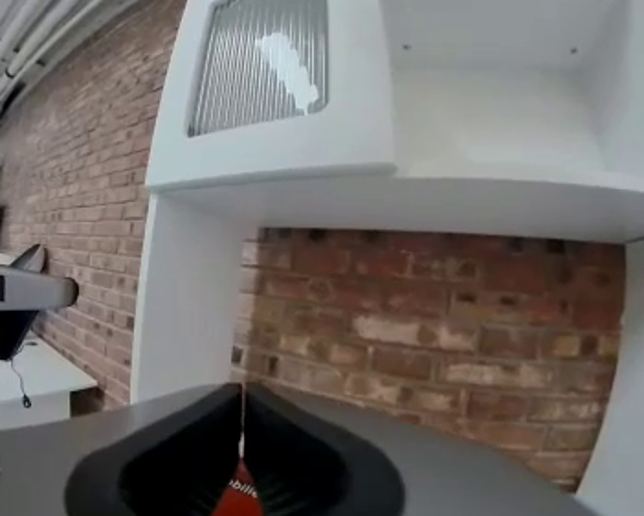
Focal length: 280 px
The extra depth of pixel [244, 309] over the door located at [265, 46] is 321 millimeters.
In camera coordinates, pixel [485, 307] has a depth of 488 millimeters.
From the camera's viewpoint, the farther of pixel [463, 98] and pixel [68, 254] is pixel [68, 254].
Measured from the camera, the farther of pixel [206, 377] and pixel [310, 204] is pixel [206, 377].
